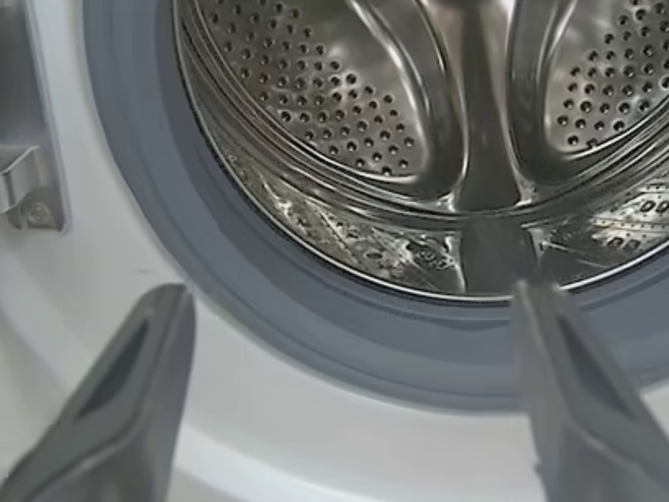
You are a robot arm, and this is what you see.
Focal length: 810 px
direct distance pixel (489, 248)–pixel (123, 227) (cm): 40.9
lens-to-pixel (284, 143) distance (cm): 76.7
pixel (489, 13) range from camera (cm): 69.4
3D distance between pixel (207, 473) and pixel (405, 123) (cm): 42.3
farther one between pixel (207, 473) and pixel (517, 228): pixel (517, 228)
pixel (489, 248) depth from viewpoint (cm): 71.4
